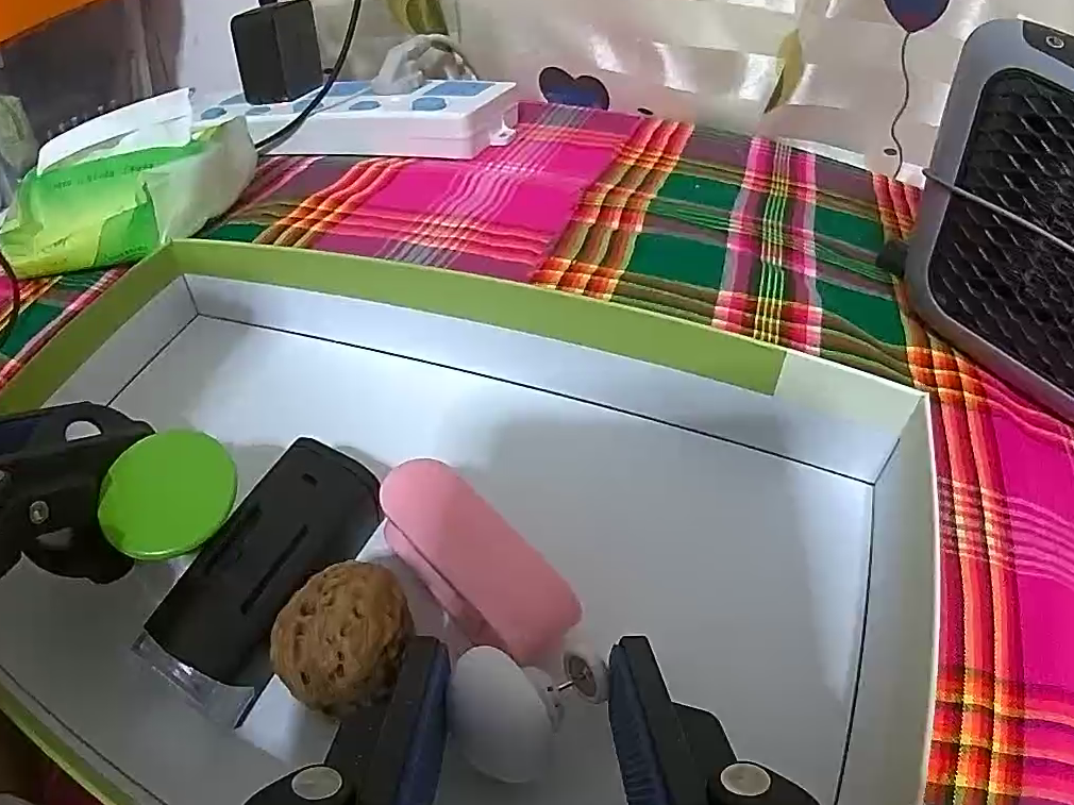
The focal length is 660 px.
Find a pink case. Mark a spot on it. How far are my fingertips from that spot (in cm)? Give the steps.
Where the fingertips would meet: pixel (528, 673), depth: about 12.9 cm
Pink case: pixel (512, 603), depth: about 12.2 cm
Ahead = object depth - fingertip depth = 12.2 - 12.9 = -0.7 cm
Right of the fingertips: about -0.3 cm
Down from the fingertips: about -1.6 cm
Straight-line distance = sqrt(ahead^2 + right^2 + down^2) = sqrt((-0.7)^2 + (-0.3)^2 + (-1.6)^2) = 1.8 cm
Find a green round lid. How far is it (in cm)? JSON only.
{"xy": [168, 492], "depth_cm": 12.9}
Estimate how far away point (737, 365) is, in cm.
15.2
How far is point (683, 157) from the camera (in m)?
0.316
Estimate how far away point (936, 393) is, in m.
0.193
